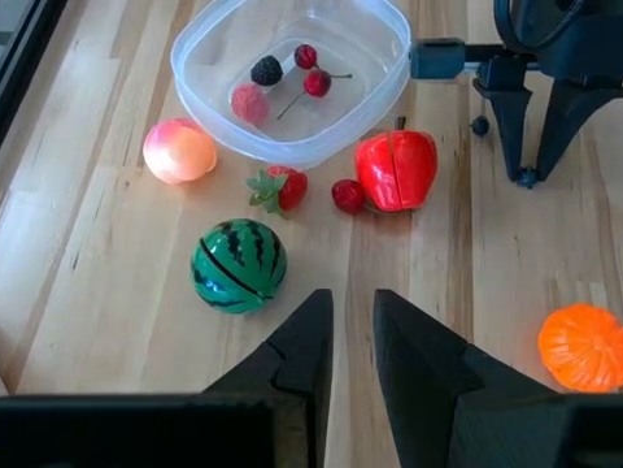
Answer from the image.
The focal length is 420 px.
what's the real distance the spot at (222, 272) to the spot at (95, 239)
14.3 centimetres

Depth difference? the spot at (120, 59) vs. the spot at (222, 272).
15.4 centimetres

80 centimetres: is the spot at (95, 239) farther than that from the camera? Return a boolean.
False

How far does the spot at (188, 161) lie from the point of view of this shot?
31.8 centimetres

Please tell me the depth of the spot at (53, 213) as seen from the camera.
34.6 centimetres

Of the two, the spot at (456, 346) and the spot at (162, 360), which is closest to the camera?
The spot at (456, 346)

